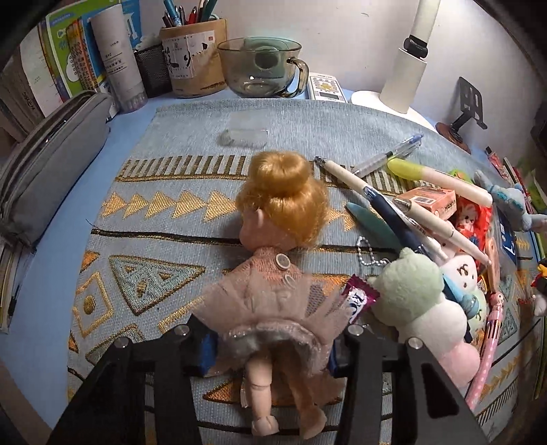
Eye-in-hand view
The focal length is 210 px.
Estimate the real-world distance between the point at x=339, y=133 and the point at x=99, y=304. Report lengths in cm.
28.5 centimeters or so.
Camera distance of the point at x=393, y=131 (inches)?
I'd estimate 7.9 inches.
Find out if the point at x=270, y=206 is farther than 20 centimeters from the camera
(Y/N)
N
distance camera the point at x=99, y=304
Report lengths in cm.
Around 11.7 centimeters.
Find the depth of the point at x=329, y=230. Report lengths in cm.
I'd say 15.0 centimeters.
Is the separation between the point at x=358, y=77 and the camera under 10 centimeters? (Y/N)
N
